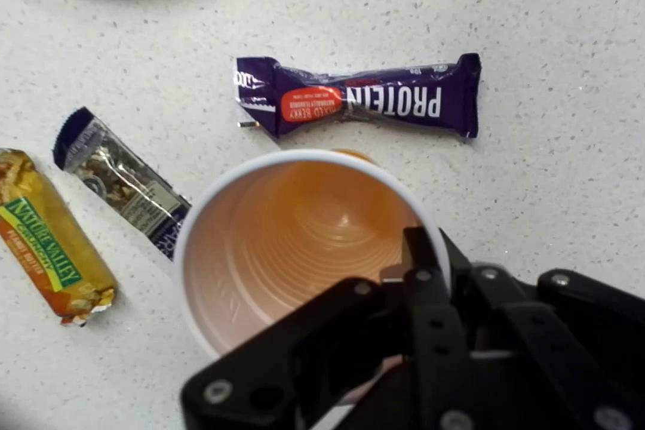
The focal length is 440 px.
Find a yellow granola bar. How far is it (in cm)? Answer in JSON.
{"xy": [49, 239], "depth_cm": 28.9}
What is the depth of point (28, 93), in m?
0.288
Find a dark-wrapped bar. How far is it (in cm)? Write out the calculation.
Position in the image: (124, 175)
Endpoints: (107, 203), (142, 161)
Size in pixels = √((142 − 107)² + (203 − 161)²) = 55 px
Real size ≈ 3.6 cm
Distance = focal length × real size ÷ size in pixels = 440 × 3.6 ÷ 55 = 28.8 cm
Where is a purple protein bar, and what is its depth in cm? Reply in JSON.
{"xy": [380, 107], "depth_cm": 25.1}
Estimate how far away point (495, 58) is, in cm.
26.7
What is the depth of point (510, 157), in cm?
28.4
